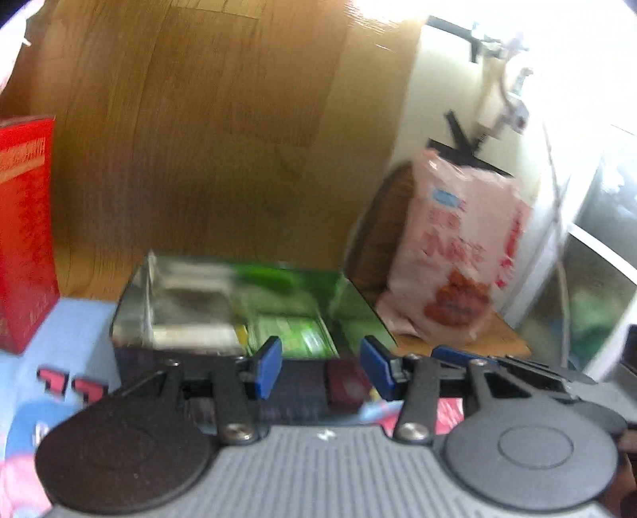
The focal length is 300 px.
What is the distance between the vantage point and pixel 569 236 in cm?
46.0

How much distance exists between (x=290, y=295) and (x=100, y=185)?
23.4cm

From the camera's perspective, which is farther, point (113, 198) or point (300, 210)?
point (300, 210)

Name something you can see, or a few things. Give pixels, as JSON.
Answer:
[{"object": "green snack packet", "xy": [294, 334]}, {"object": "open metal tin", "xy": [179, 307]}]

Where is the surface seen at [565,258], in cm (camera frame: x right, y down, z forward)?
(50.1, -3.2, 47.3)

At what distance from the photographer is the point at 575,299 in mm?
447

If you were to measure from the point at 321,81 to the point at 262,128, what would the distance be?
0.244 ft

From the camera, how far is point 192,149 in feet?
0.80

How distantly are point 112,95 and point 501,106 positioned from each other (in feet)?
1.48

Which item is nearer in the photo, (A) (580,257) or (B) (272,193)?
(B) (272,193)

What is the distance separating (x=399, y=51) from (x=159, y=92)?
248 millimetres

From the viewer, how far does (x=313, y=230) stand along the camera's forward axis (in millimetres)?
351

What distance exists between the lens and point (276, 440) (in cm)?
5.5

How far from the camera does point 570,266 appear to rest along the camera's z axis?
0.46 meters

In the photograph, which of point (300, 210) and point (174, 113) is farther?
point (300, 210)

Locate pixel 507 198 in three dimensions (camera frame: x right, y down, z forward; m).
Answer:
(0.244, -0.101, 0.336)

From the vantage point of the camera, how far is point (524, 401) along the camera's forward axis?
2.46 inches

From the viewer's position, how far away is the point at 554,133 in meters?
0.42
